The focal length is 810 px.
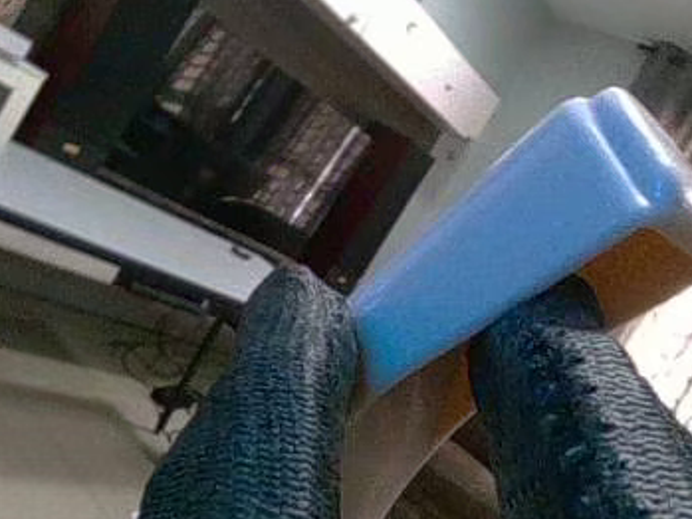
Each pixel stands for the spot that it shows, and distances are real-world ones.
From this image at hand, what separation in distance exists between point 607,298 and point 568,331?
0.68 inches

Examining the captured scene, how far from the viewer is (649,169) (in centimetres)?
8.2

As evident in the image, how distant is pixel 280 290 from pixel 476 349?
24 mm

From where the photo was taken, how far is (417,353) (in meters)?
0.093

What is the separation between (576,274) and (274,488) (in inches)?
1.79

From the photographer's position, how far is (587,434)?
6.5 centimetres

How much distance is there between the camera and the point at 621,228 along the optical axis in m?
0.080

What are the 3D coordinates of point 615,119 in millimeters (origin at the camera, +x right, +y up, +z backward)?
(29, 15, -87)

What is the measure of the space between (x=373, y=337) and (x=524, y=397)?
2.5 centimetres

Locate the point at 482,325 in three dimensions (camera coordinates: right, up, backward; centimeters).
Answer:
(1.5, -0.7, -8.9)

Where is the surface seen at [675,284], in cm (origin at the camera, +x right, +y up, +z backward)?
(3.9, -0.3, -9.5)

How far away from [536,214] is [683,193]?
0.015 metres

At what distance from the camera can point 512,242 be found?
3.44 inches

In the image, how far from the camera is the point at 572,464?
64mm

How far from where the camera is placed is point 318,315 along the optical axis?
8.8 centimetres

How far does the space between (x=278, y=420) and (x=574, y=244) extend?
0.037m

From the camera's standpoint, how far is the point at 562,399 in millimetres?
72

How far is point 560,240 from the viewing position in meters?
0.084
